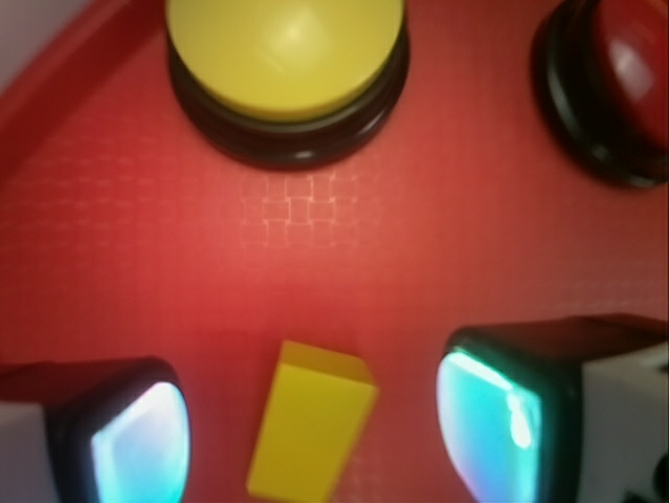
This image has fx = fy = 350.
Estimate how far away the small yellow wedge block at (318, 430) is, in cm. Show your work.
Actual size ≈ 3.1 cm
Endpoints: (264, 416), (357, 440)
Size in the image = √((357 - 264)² + (440 - 416)²) = 96 px
Distance from the camera = focal length · actual size / size in the image = 350 · 3.1 / 96 = 11.3 cm
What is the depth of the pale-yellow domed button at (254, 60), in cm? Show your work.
Actual size ≈ 6.0 cm
Endpoints: (183, 60), (385, 60)
Size in the image = 385 - 183 = 202 px
Distance from the camera = focal length · actual size / size in the image = 350 · 6.0 / 202 = 10.4 cm
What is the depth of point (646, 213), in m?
0.136
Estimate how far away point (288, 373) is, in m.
0.103
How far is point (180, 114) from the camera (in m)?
0.126
